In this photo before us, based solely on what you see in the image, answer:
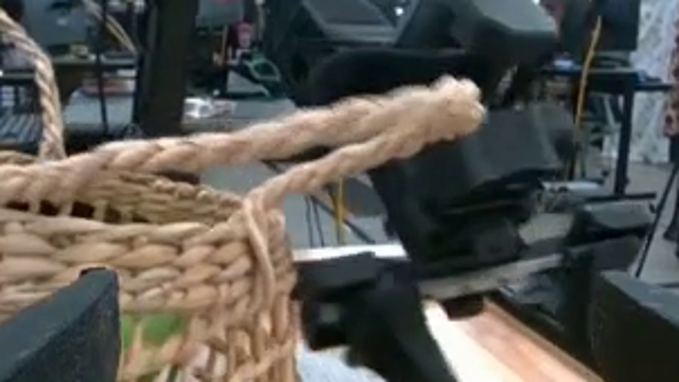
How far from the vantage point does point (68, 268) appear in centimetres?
20.7

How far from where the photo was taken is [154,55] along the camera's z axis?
2.161 ft

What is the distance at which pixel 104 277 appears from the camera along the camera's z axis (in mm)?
102

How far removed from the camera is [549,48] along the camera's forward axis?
379mm

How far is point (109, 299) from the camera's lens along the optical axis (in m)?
0.097

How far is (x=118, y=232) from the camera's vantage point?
0.217 meters

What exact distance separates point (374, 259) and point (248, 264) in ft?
0.316

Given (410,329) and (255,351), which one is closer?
(255,351)

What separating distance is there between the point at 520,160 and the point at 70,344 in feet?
0.916

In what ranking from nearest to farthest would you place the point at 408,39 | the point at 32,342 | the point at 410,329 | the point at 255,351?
the point at 32,342 < the point at 255,351 < the point at 410,329 < the point at 408,39

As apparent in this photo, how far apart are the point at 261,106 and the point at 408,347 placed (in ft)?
3.581

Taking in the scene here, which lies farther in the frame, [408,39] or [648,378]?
[408,39]

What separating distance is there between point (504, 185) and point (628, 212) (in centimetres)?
8.5

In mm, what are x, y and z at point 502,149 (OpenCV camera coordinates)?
(74, -19, 338)

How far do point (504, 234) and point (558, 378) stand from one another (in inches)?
11.90

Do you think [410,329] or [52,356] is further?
[410,329]

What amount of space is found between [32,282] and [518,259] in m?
0.250

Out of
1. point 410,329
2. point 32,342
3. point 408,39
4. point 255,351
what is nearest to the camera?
point 32,342

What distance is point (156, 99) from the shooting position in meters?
0.687

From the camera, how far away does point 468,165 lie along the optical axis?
33.6 cm

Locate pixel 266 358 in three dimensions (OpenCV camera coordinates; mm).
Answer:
(-26, 59, 257)

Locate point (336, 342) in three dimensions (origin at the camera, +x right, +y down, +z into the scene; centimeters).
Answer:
(-0.2, 7.4, 35.6)

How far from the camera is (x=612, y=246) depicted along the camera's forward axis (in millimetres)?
379
